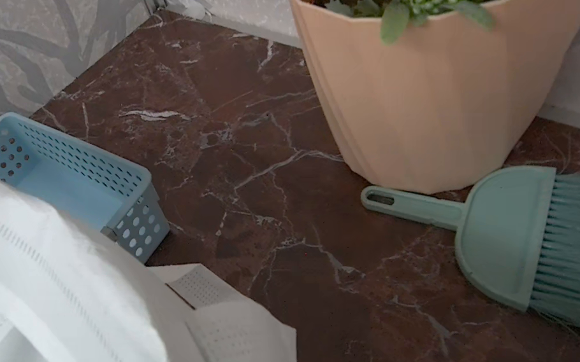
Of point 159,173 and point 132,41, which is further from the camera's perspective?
point 132,41

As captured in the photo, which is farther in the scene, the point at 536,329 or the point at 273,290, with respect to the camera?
the point at 273,290

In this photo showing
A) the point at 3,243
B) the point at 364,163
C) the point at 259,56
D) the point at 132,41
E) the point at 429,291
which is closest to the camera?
the point at 3,243

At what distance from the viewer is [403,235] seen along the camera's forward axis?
0.401 meters

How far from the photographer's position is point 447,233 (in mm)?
396

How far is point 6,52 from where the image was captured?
2.091ft

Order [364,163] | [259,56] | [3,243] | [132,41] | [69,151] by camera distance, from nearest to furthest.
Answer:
[3,243] < [364,163] < [69,151] < [259,56] < [132,41]

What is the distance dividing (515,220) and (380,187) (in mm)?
101

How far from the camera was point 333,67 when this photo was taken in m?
0.328

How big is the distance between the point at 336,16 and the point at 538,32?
113 millimetres

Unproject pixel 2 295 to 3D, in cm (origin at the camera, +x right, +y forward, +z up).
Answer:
(-10.8, 14.1, -4.1)

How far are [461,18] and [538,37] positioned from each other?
0.195 feet

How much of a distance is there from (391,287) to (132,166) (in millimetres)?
247

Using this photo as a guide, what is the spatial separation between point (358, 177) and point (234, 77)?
0.236 meters

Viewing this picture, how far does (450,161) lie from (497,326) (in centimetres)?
11.6

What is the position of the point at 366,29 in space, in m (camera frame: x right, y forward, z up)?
(0.043, 0.284, 0.086)

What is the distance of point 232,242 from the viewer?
42.2cm

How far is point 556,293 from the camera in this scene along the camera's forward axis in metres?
0.346

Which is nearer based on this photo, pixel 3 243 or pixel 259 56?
pixel 3 243

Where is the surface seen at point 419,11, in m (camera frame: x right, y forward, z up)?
(0.068, 0.269, 0.089)

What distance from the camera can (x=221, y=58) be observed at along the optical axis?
24.51 inches

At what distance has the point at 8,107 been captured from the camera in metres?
0.671

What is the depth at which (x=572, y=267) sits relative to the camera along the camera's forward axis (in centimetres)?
35.4
